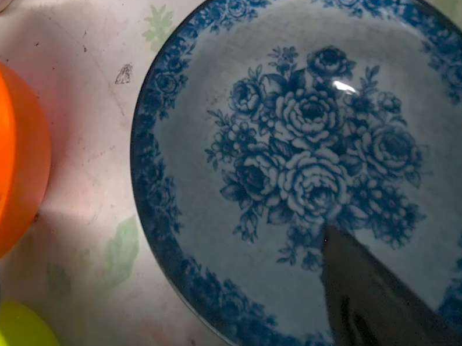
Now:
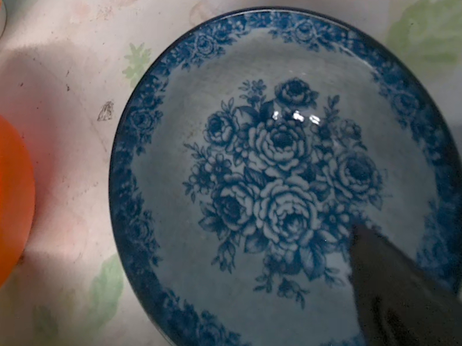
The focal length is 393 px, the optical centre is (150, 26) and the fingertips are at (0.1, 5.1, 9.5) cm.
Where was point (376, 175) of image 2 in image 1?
[415, 151]
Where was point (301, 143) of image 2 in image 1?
[332, 114]
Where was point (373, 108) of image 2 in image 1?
[418, 80]
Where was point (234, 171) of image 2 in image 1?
[258, 141]
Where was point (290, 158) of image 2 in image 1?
[319, 130]
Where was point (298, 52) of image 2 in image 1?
[338, 17]
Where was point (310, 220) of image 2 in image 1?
[338, 194]
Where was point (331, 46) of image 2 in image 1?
[378, 11]
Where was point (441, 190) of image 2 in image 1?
out of view
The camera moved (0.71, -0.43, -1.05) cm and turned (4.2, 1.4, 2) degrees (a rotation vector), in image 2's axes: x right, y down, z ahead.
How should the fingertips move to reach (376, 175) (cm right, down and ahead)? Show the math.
Same point in image 1: (415, 151)
Lens distortion: small
Corrected for the turn = (415, 151) rotated by (-4.2, -1.4, -2) degrees = (412, 172)
Parallax in x = 412 - 376 = 36 px
Pixels from centre = 412 - 150 = 262 px
Depth = (focal length · move right - pixels from centre · move ahead) / parallax = (393 · 0.71 - 262 · (-1.05)) / 36 = (279.03 - (-275.1)) / 36 = 554.13 / 36 = 15.4 cm
Right of the camera ≈ 8.9 cm
Down from the camera ≈ 5.4 cm
From the fingertips = (right, down, depth) - fingertips = (8.9, 5.4, 15.4) - (0.1, 5.1, 9.5) = (8.8, 0.3, 5.9) cm
Would the fingertips close on that exact spot? no
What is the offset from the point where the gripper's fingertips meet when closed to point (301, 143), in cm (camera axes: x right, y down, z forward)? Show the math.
Same point in image 1: (332, 114)
Lens distortion: small
Corrected for the turn = (332, 114) rotated by (-4.2, -1.4, -2) degrees = (327, 137)
Parallax in x = 327 - 301 = 26 px
Pixels from centre = 327 - 150 = 177 px
Depth = (focal length · move right - pixels from centre · move ahead) / parallax = (393 · 0.71 - 177 · (-1.05)) / 26 = (279.03 - (-185.85)) / 26 = 464.88 / 26 = 17.9 cm
Right of the camera ≈ 6.9 cm
Down from the camera ≈ 4.9 cm
From the fingertips = (right, down, depth) - fingertips = (6.9, 4.9, 17.9) - (0.1, 5.1, 9.5) = (6.8, -0.2, 8.4) cm
Would the fingertips close on that exact spot? no
